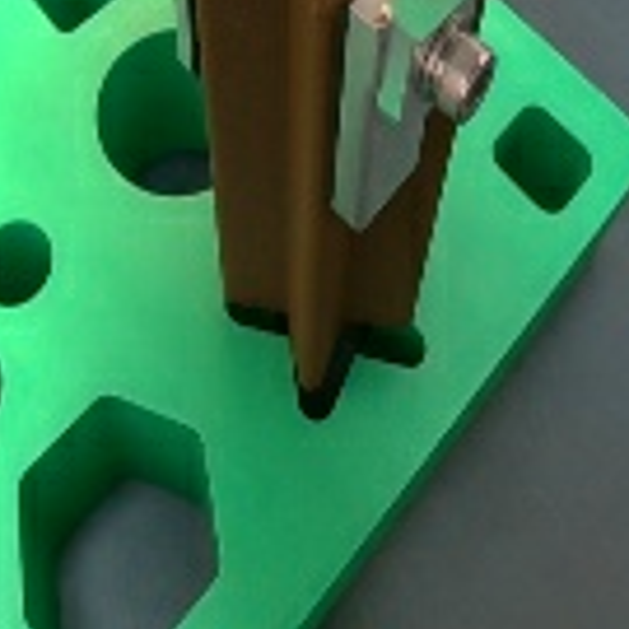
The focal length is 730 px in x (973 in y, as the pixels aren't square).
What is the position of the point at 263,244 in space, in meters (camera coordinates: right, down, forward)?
(-0.013, -0.013, 0.175)

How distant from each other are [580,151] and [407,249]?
9.8cm

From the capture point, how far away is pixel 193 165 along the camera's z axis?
0.906 feet

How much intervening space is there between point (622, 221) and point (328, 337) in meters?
0.165

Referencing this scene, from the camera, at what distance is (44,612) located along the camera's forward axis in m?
0.189

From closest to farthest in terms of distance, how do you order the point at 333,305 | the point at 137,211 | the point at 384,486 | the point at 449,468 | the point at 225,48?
the point at 225,48, the point at 333,305, the point at 384,486, the point at 137,211, the point at 449,468

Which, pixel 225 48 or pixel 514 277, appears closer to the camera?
pixel 225 48

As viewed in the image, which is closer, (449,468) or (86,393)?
(86,393)

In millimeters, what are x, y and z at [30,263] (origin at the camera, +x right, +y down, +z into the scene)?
(-87, -12, 216)

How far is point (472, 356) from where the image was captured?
20.5 centimetres

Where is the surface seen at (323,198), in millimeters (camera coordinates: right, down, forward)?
(2, -17, 144)

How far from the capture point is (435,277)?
214 millimetres

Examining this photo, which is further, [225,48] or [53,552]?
[53,552]

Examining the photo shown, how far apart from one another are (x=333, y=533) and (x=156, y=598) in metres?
0.067

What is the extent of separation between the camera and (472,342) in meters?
0.207

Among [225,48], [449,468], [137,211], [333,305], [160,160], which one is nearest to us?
[225,48]

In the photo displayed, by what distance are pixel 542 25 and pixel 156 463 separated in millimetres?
224

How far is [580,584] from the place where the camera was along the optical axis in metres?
0.236

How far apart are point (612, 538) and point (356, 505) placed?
10.3 cm

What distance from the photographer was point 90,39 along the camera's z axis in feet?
0.766

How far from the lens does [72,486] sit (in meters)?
0.204

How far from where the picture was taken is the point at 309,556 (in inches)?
7.09

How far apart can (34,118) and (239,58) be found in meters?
0.108
